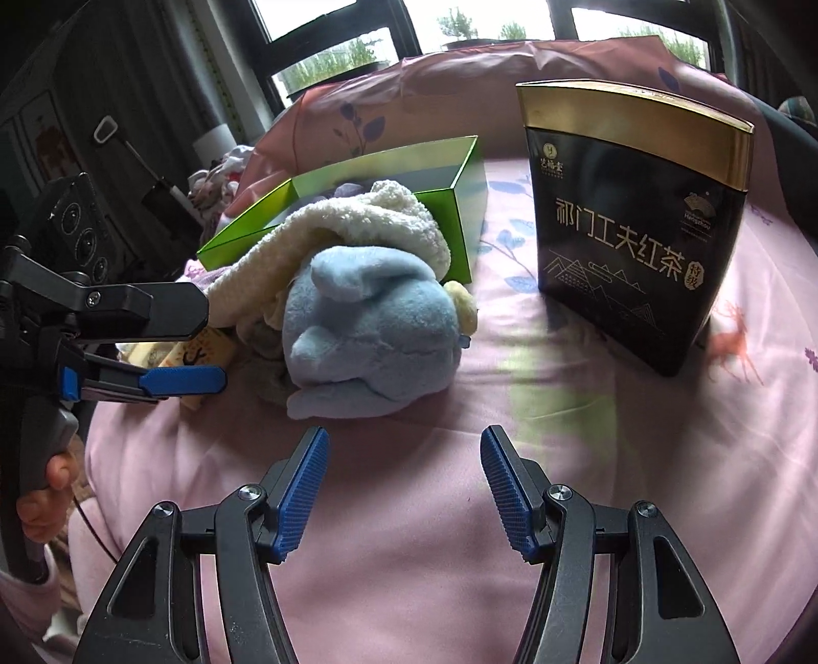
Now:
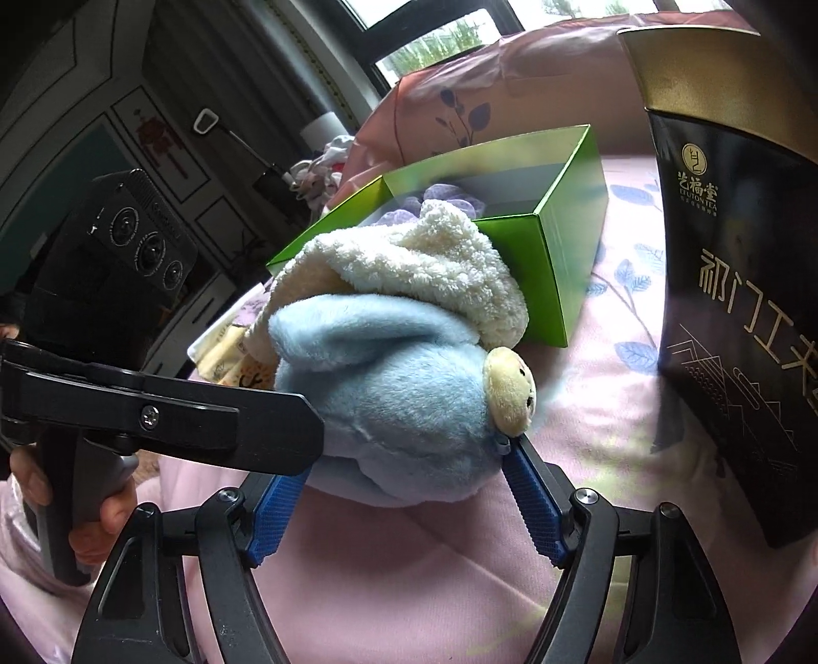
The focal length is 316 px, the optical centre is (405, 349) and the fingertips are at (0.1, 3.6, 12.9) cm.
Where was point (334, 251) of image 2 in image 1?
[329, 208]
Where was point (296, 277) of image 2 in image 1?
[276, 243]
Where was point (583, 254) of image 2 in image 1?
[474, 227]
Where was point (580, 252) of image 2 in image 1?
[471, 226]
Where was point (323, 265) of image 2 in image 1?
[307, 228]
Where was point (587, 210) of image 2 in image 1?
[474, 198]
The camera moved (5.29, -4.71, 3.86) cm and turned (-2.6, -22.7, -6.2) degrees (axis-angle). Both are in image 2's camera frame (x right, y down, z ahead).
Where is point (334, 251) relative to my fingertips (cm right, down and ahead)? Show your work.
Match in image 1: (329, 208)
Lens distortion: small
Without the rotation = (329, 208) rotated by (2.6, 22.7, 6.2) degrees = (472, 191)
Parallax in x = 472 - 334 = 138 px
Pixels from centre = 472 - 405 = 67 px
Depth = (focal length · move right - pixels from centre · move ahead) / parallax = (316 · 5.29 - 67 · 3.86) / 138 = (1671.64 - 258.62) / 138 = 1413.02 / 138 = 10.2 cm
Right of the camera ≈ -2.4 cm
Down from the camera ≈ -3.4 cm
Offset = (right, down, depth) - fingertips = (-2.4, -3.4, 10.2) - (0.1, 3.6, 12.9) = (-2.5, -7.0, -2.7) cm
Between the fingers? no
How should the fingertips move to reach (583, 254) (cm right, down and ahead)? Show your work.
Match in image 1: (474, 227)
Lens distortion: too large to triangulate
Estimated depth ≈ 15.2 cm
Right of the camera ≈ 10.0 cm
Down from the camera ≈ -5.4 cm
Offset = (right, down, depth) - fingertips = (10.0, -5.4, 15.2) - (0.1, 3.6, 12.9) = (9.9, -9.0, 2.3) cm
Between the fingers? no
